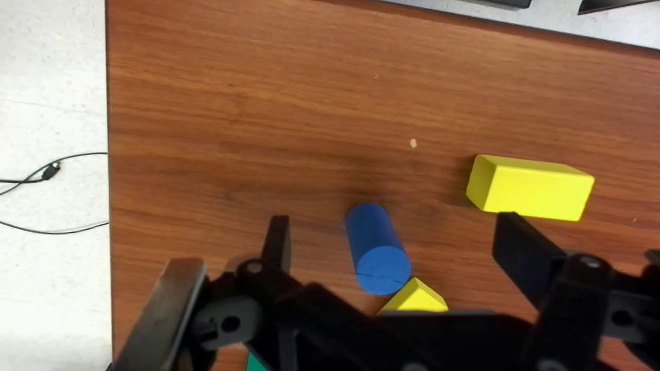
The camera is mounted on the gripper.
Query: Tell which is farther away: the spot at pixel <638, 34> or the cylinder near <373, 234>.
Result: It's the spot at pixel <638, 34>.
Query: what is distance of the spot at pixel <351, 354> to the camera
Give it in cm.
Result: Around 7.4 centimeters.
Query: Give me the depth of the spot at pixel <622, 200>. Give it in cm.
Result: Roughly 25.8 centimeters from the viewpoint.
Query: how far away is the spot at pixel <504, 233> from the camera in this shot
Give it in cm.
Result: Estimated at 15.4 centimeters.
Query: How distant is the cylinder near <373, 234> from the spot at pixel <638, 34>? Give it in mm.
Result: I'd say 1107 millimeters.
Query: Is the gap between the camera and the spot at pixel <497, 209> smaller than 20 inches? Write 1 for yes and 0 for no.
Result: 1
